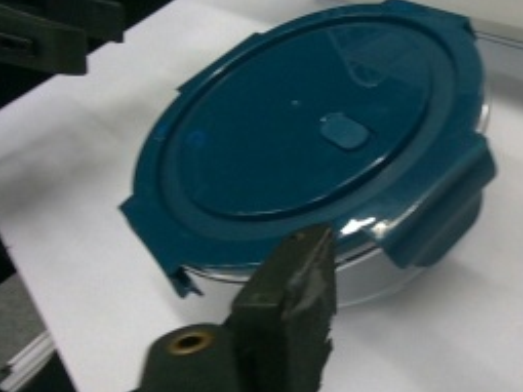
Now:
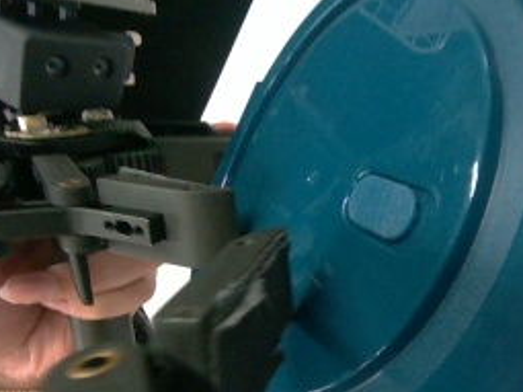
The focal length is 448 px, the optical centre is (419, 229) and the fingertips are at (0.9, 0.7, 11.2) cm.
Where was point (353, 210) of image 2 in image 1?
[324, 128]
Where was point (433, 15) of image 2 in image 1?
[386, 55]
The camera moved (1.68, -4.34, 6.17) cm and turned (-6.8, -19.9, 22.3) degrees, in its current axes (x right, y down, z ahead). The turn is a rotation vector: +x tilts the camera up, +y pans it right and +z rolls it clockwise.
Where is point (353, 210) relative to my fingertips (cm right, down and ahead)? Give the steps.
Match in image 1: (324, 128)
Lens distortion: small
Corrected for the turn = (324, 128) rotated by (6.8, 19.9, -22.3) degrees = (435, 89)
Parallax in y = 89 - 210 = -121 px
Pixels from centre = 89 - 229 = -140 px
Depth = (focal length * move down - pixels from centre * move ahead) / parallax = (448 * (-4.34) - (-140) * 6.17) / (-121) = (-1944.32 - (-863.8)) / (-121) = -1080.52 / (-121) = 8.9 cm
Right of the camera = (x - centre x) * depth / focal length = (353 - 419) * 8.9 / 448 = -1.3 cm
Down from the camera = (y - centre y) * depth / focal length = (210 - 229) * 8.9 / 448 = -0.4 cm
From the fingertips = (right, down, depth) - fingertips = (-1.3, -0.4, 8.9) - (0.9, 0.7, 11.2) = (-2.2, -1.1, -2.3) cm
Between the fingers? maybe
